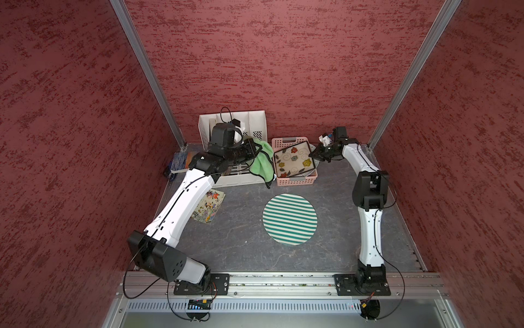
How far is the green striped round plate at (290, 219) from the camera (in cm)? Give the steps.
Actual size ≈ 26.3 cm
Edges: (261, 219), (318, 219)
Size in pixels = 318 - 261 = 57 px
Focal length ≈ 200 px
Depth = focal length × actual size / size in pixels = 200 × 26.3 / 57 = 92.3 cm
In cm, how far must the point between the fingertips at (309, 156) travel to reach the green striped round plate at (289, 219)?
34.6
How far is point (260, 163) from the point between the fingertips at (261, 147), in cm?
6.5
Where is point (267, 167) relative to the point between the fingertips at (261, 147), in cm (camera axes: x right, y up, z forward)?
2.4, -7.6, 3.6
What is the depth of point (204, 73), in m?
0.922
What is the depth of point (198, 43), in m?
0.820
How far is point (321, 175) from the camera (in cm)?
107.9
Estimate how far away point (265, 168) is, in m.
0.767
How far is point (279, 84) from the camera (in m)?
0.953
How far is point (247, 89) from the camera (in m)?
0.978
